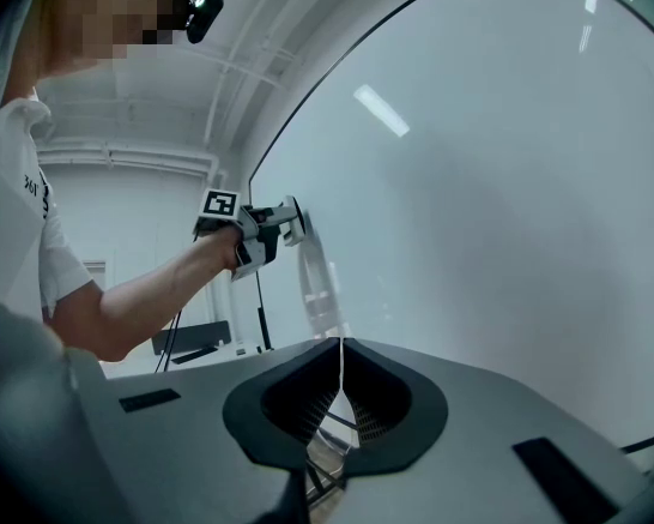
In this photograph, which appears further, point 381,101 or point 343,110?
point 343,110

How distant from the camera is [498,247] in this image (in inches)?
6.01

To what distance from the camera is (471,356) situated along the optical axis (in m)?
0.181

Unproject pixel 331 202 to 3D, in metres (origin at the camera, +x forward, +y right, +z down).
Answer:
(0.365, 0.007, -0.126)

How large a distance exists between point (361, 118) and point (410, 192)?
194mm

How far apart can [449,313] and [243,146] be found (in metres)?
3.024

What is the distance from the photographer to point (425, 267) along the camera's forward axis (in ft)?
0.745

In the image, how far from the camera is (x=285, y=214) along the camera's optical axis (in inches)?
14.80

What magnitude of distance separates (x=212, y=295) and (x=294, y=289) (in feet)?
6.183

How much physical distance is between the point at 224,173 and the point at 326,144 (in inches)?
90.51

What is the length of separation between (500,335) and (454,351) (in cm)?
6.6

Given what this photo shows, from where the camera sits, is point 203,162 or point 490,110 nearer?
point 490,110

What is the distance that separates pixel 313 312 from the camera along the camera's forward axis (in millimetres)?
442

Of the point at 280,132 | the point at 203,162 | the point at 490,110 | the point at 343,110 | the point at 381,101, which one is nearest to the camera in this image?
the point at 490,110

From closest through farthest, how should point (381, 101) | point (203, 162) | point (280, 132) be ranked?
point (381, 101) < point (280, 132) < point (203, 162)

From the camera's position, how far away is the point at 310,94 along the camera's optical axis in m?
0.402

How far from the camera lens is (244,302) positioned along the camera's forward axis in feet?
6.363

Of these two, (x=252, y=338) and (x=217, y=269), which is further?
(x=252, y=338)

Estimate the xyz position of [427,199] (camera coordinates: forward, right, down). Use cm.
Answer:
(21.5, 13.7, -8.5)

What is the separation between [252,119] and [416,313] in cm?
293.6

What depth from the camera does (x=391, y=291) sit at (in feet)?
0.898

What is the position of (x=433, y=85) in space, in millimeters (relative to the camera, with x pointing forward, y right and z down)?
(171, 155, -267)

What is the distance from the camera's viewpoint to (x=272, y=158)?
585mm
